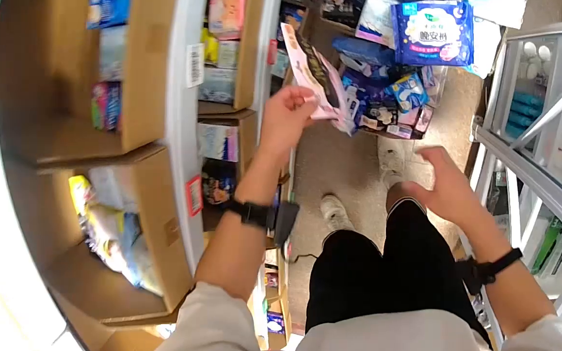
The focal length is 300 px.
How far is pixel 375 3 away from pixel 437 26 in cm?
16.1

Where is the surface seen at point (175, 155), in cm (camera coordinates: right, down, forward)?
(-18.1, -3.2, 48.3)

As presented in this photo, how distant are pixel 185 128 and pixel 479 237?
496 mm

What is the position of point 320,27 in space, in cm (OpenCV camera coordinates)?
(13.7, -59.3, 109.2)

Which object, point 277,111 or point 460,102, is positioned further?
point 460,102

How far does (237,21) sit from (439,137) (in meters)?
0.92

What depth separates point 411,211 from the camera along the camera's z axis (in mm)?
749

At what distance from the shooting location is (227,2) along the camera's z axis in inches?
24.37

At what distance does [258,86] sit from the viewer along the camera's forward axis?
75.5 cm

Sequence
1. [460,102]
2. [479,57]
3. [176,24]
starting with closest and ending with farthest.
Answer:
[176,24] < [479,57] < [460,102]

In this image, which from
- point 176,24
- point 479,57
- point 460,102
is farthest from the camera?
point 460,102

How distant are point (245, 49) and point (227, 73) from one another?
8.5cm

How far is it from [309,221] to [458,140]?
771 mm

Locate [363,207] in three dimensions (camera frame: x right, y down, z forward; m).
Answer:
(0.371, 0.147, 1.317)

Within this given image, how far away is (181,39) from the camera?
40.7 cm

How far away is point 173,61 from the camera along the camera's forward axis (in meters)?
0.42

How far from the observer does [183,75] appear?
428mm

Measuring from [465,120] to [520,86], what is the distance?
0.31 meters

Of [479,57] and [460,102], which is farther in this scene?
[460,102]

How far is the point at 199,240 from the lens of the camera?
0.58 metres

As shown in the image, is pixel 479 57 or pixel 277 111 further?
pixel 479 57

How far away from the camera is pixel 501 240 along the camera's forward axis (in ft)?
1.15

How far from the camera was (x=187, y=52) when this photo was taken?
418 millimetres
